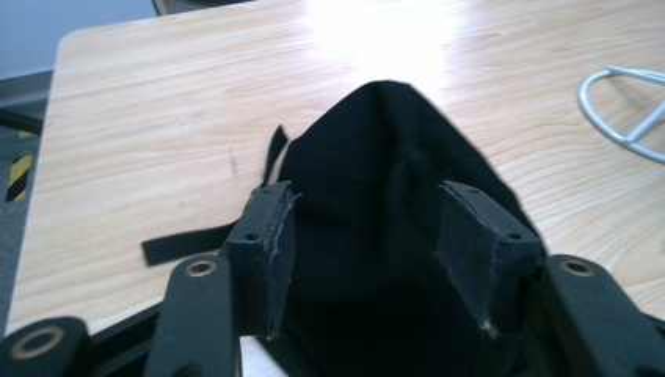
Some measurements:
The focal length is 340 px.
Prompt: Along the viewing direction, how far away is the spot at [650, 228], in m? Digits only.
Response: 0.238

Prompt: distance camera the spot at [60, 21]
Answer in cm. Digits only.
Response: 105.8

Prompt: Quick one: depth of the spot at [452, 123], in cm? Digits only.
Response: 29.9

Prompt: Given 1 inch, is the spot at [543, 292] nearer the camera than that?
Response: No.

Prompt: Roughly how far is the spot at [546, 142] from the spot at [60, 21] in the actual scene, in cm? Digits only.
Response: 137.7

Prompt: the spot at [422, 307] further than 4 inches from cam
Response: Yes.

